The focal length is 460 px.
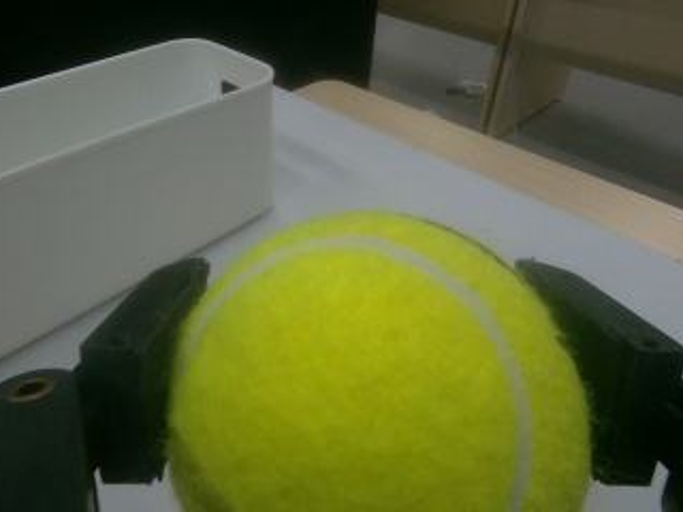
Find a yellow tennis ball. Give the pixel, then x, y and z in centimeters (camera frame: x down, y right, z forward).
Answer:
(378,370), at (1.3, 0.4, 5.3)

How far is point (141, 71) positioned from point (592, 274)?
30.9 cm

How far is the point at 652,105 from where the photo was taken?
2.061m

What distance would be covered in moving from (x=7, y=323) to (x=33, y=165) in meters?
0.083

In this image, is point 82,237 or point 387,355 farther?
point 82,237

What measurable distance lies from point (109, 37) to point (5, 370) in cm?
99.3

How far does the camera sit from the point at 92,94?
0.276 meters

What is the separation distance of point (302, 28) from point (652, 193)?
48.95 inches

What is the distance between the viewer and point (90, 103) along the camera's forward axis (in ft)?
0.908

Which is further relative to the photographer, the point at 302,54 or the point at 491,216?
the point at 302,54

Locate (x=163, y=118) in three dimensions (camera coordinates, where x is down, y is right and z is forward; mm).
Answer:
(-67, -86, 220)

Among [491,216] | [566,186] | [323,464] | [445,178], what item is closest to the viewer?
[323,464]

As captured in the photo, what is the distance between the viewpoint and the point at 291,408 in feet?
0.172

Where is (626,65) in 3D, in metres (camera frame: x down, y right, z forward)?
(-0.550, 0.819, 1.372)

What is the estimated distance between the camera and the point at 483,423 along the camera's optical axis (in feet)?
0.175

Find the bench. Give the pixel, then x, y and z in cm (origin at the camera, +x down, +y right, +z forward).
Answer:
(378, 173), at (-6.4, 2.9, 36.4)

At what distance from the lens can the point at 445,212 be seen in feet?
1.075

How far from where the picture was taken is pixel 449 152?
43.2 centimetres

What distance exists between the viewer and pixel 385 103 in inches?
20.02

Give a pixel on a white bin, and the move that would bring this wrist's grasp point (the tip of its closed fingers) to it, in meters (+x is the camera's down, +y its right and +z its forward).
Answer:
[60,203], offset (-0.033, -0.131, 0.092)
